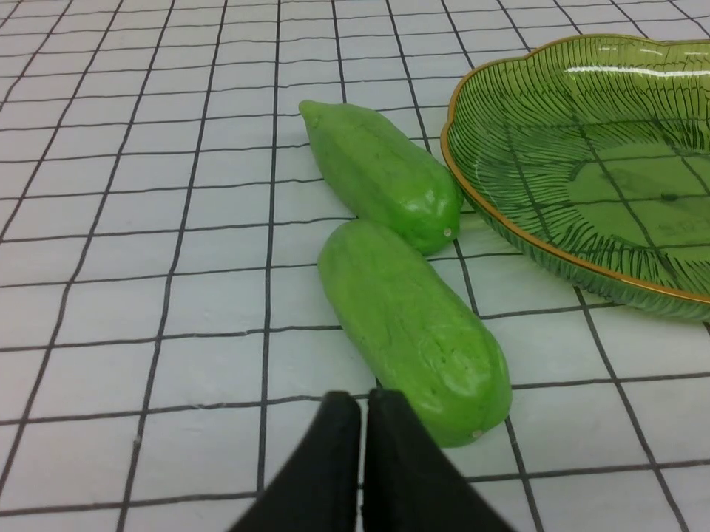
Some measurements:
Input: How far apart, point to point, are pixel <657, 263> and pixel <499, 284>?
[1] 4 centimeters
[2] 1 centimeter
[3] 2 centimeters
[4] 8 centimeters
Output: 4
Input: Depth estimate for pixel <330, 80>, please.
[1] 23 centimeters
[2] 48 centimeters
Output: 2
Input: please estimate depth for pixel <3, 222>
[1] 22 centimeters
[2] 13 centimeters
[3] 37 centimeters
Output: 3
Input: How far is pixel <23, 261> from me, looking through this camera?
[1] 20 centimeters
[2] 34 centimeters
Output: 2
